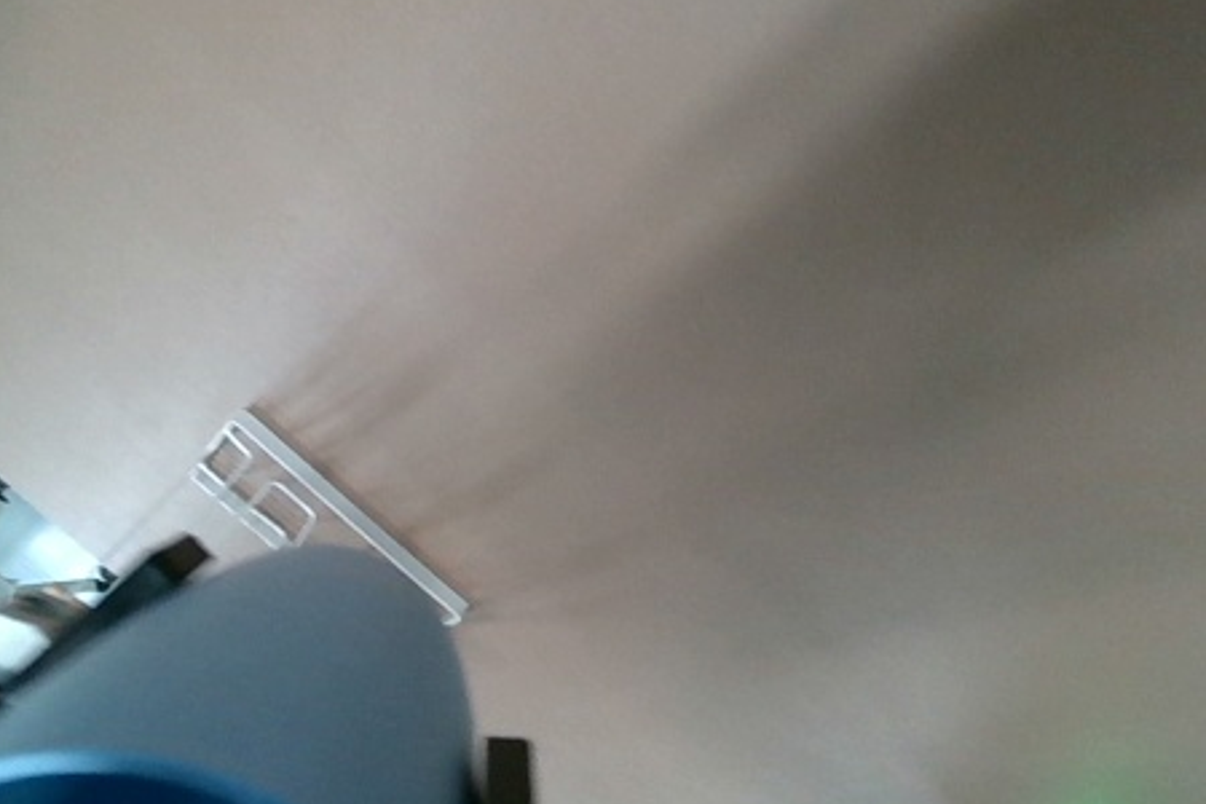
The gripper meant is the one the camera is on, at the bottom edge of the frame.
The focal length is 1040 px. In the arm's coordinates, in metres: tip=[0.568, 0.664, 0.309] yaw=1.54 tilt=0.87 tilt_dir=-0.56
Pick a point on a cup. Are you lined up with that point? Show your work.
Cup: at (242, 714)
Spot straight below the gripper: (916, 12)
Offset right in the image: about -0.011 m
Offset up in the image: about 0.047 m, after correcting for the viewing angle (in raw pixels, the point is below the landing spot)
Image right, in the arm's axes = (cos(yaw), sin(yaw)) = (cos(1.54), sin(1.54)) = (0.031, 1.000)
Image up, in the arm's axes = (-sin(yaw), cos(yaw)) = (-1.000, 0.031)
Move = offset right * image right + offset up * image up = -0.011 * (0.031, 1.000) + 0.047 * (-1.000, 0.031) = (-0.047, -0.010) m
New position = tip + move = (0.568, 0.664) + (-0.047, -0.010) = (0.521, 0.654) m
Length of the move = sqrt((-0.047)^2 + (-0.010)^2) = 0.048 m
Lined up (within 0.02 m)? 0.048 >= 0.02, so no
